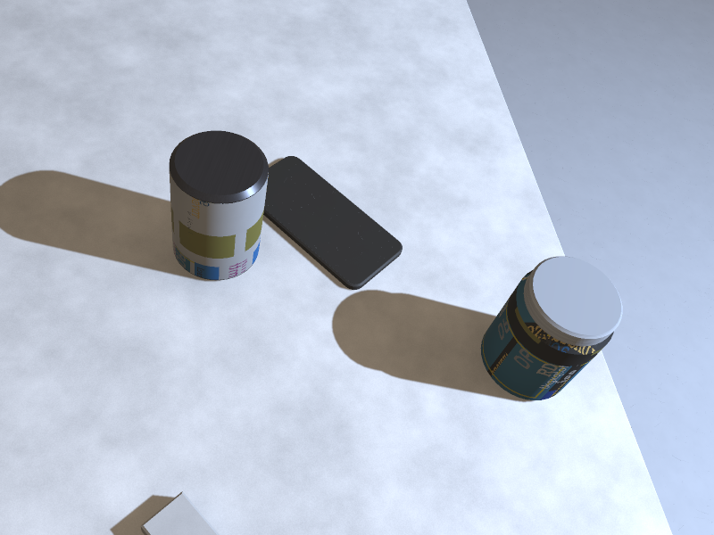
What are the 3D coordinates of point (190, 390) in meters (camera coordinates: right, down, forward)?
(-0.127, 0.094, 0.530)

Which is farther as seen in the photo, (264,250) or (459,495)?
(264,250)

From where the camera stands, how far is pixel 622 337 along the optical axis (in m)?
1.804

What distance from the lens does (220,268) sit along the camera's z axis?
1.877 feet

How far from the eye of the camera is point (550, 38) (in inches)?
99.49

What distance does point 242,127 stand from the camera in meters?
0.700

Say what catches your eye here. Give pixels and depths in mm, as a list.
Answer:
- can (217, 203): 504 mm
- phone (327, 224): 638 mm
- jar (551, 327): 500 mm

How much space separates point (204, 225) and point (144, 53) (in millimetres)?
306

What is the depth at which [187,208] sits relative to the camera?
1.695ft

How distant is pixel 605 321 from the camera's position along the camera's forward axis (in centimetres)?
50.6

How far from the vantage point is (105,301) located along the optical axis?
55.9 cm

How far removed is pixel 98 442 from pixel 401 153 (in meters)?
0.405

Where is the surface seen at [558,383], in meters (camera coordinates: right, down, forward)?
(0.160, 0.093, 0.551)

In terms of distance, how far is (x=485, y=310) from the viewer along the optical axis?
0.625m

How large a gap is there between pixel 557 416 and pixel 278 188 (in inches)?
12.65

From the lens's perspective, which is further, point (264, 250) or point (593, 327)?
point (264, 250)

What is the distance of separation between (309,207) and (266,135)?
10.6cm
